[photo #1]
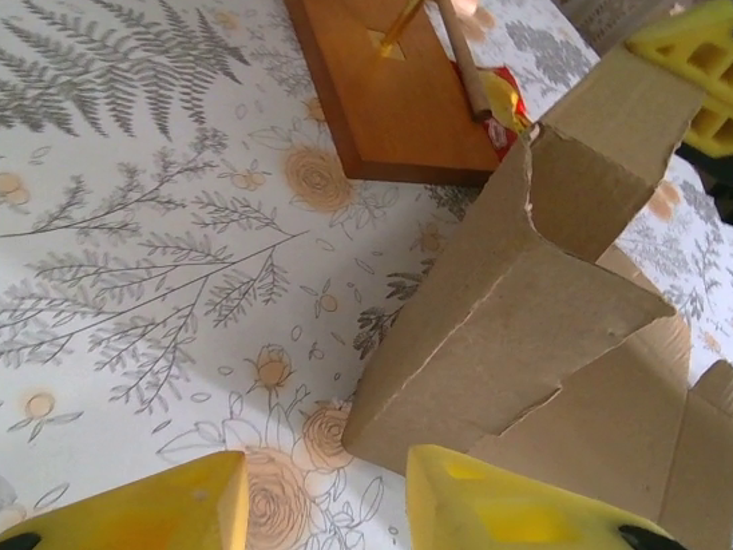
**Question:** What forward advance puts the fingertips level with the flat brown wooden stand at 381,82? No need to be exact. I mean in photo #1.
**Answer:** Roughly 29 cm.

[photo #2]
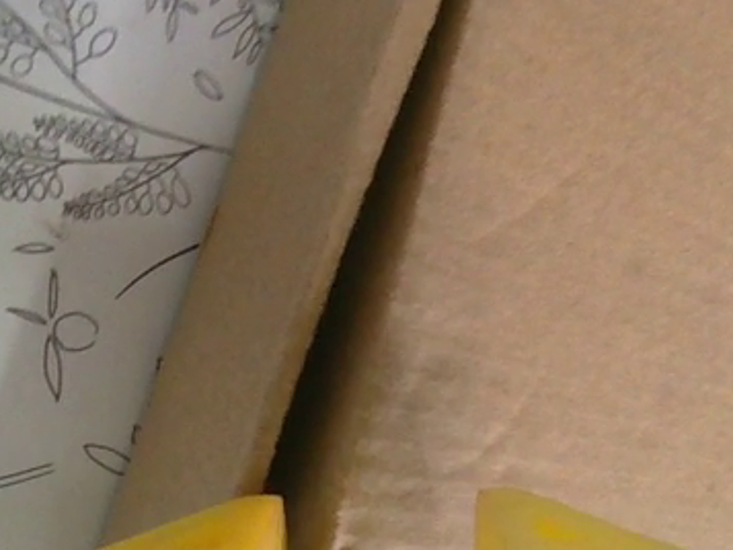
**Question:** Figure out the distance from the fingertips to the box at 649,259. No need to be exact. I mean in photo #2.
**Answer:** Roughly 6 cm.

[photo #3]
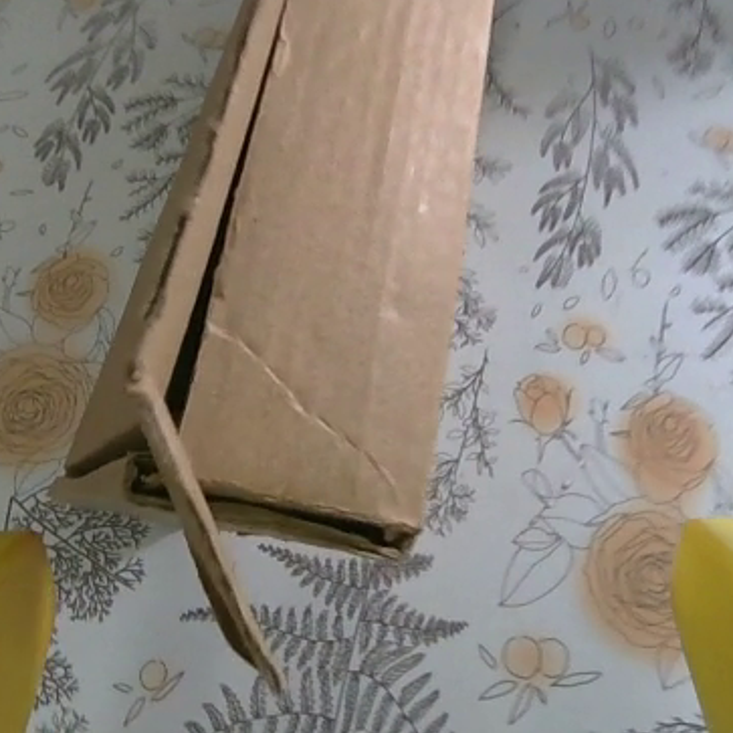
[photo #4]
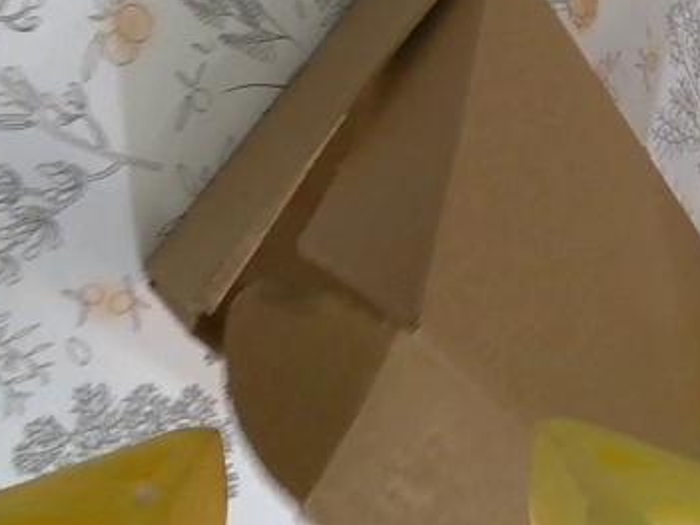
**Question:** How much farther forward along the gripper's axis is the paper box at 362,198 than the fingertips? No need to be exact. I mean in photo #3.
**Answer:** Roughly 4 cm.

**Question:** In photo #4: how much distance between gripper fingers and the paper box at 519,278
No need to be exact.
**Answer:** Roughly 10 cm.

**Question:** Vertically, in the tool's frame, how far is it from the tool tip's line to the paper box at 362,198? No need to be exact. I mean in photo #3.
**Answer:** 3 cm up.

